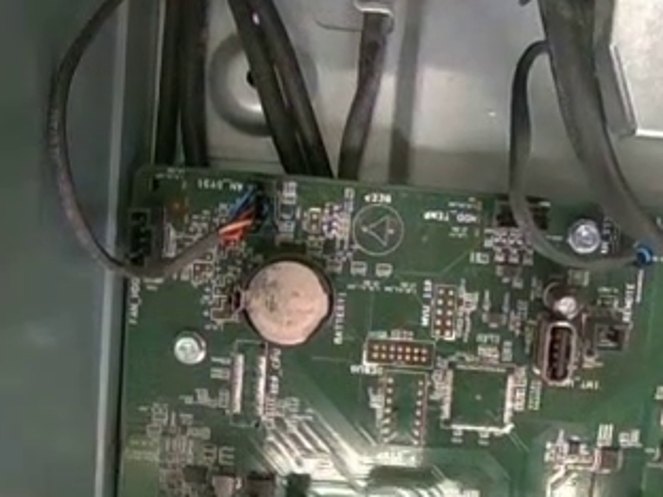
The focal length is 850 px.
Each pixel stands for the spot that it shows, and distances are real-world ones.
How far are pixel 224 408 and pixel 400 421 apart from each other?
0.147 ft

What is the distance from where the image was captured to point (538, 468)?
210 mm

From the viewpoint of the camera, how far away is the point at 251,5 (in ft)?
0.707

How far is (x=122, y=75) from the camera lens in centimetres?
20.5

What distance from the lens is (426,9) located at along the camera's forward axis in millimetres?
220

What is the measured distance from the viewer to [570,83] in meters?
0.132

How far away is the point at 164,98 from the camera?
0.736ft

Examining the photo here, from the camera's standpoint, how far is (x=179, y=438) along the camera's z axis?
0.714 feet

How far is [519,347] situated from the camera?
208 millimetres

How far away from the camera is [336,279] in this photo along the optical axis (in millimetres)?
212

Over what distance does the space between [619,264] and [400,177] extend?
61mm

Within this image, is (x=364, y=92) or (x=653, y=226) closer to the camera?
(x=653, y=226)

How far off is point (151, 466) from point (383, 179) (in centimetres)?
9.5

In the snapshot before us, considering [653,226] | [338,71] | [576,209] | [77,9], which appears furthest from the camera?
[338,71]

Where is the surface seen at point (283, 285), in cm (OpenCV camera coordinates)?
(-1.1, 0.9, 20.6)

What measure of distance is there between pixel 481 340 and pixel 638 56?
102 mm

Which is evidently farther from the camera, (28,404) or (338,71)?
(338,71)

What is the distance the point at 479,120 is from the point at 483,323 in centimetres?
5.4

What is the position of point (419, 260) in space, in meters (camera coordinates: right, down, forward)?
(0.022, 0.003, 0.209)

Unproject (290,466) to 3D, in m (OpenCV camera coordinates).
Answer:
(-0.010, 0.056, 0.215)

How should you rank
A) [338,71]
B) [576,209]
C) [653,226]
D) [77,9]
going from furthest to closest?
[338,71] > [576,209] > [77,9] > [653,226]

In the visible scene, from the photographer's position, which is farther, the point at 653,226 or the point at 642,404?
the point at 642,404

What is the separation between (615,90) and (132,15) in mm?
128
